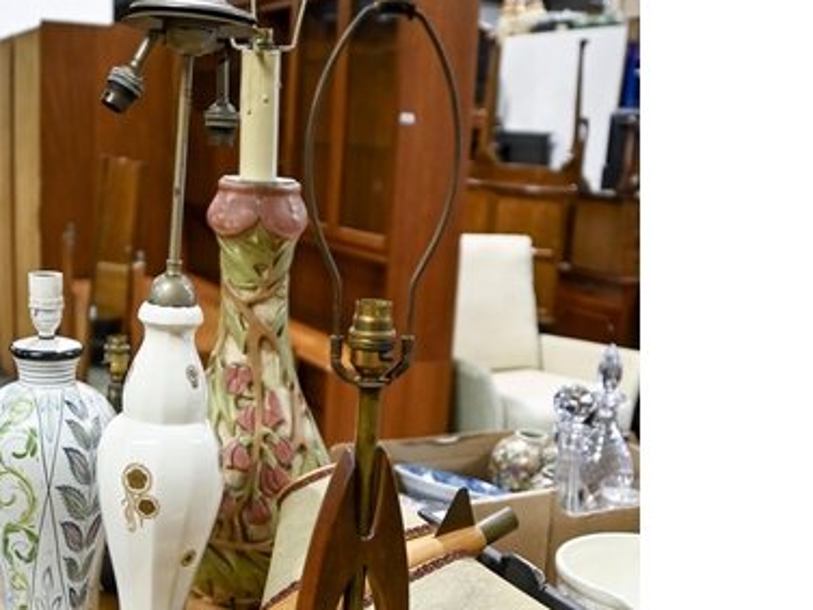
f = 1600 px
**Question:** Could you figure out which of the white ceramic bowl located at 602,572 and the teak lamp stem located at 336,572 is farther away?
**Answer:** The white ceramic bowl, by depth.

**Question:** Looking at this photo, would you say the surface at 587,561 is nearer to the camera than the surface at 189,44?
**Answer:** No.

**Question:** Depth reading at the white ceramic lamp base located at 152,546?
**Answer:** About 131 centimetres from the camera.

**Question:** Let me know the depth of the surface at 604,546.
**Answer:** The surface at 604,546 sits about 161 centimetres away.

**Question:** Along the viewing direction, how far away is the surface at 262,526?
**Answer:** 145 centimetres.

**Question:** dist the white ceramic bowl located at 602,572 to the teak lamp stem located at 336,572?
**Answer:** About 55 centimetres.

**Question:** How far from the white ceramic lamp base located at 152,546 is the surface at 587,561?
**Answer:** Around 51 centimetres, point to point.

